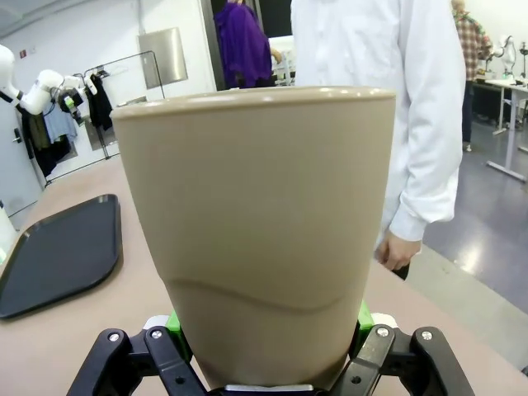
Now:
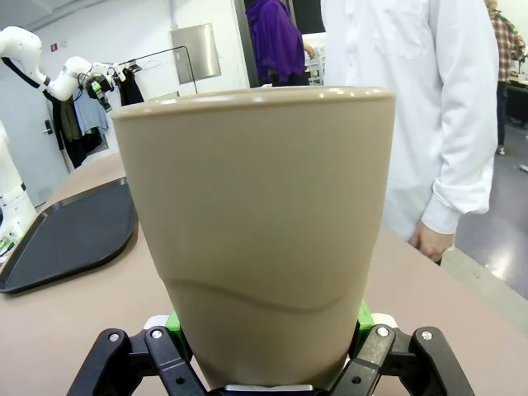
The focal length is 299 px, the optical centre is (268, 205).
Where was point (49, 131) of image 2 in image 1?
[18, 140]
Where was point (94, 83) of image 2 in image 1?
[67, 98]
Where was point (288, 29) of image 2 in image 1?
[255, 34]
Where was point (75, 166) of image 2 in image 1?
[45, 174]
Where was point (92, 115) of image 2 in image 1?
[61, 123]
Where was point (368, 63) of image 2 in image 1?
[338, 81]
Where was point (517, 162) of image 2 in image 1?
[484, 159]
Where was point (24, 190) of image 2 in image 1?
[2, 207]
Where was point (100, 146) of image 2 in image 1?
[69, 154]
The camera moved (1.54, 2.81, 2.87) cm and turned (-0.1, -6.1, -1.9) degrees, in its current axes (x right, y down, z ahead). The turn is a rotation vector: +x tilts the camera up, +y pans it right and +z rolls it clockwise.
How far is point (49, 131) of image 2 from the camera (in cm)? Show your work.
Match in image 1: (18, 140)
Lens distortion: too large to triangulate
Depth ~ 311.9 cm
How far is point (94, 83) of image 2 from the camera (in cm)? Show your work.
Match in image 1: (67, 98)
Lens distortion: too large to triangulate
Depth ~ 85.6 cm
